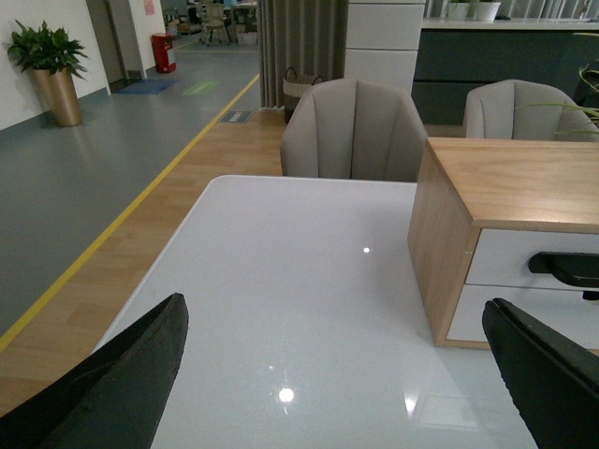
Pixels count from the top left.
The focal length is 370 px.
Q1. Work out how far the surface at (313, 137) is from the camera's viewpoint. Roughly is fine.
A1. That's 106 centimeters.

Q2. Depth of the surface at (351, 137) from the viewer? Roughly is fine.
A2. The surface at (351, 137) sits about 108 centimeters away.

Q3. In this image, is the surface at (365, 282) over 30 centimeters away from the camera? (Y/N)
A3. Y

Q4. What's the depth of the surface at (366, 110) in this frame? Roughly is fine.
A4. About 104 centimeters.

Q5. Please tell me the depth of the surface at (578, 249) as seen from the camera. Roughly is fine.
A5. About 40 centimeters from the camera.

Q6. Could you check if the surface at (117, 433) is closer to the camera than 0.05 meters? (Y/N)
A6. N

